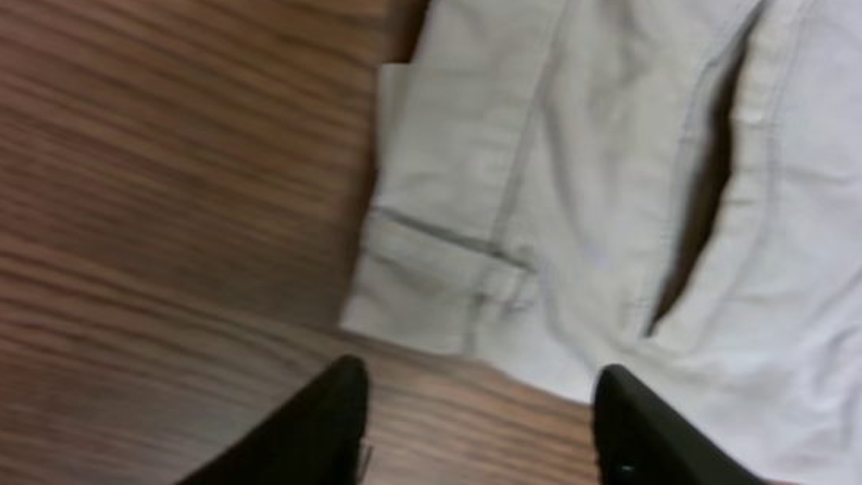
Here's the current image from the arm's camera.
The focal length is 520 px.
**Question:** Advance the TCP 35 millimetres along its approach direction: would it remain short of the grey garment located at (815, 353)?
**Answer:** Yep.

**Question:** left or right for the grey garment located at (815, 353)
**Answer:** Right.

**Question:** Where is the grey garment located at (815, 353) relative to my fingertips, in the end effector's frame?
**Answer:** Right by 126 millimetres, down by 64 millimetres, forward by 78 millimetres.

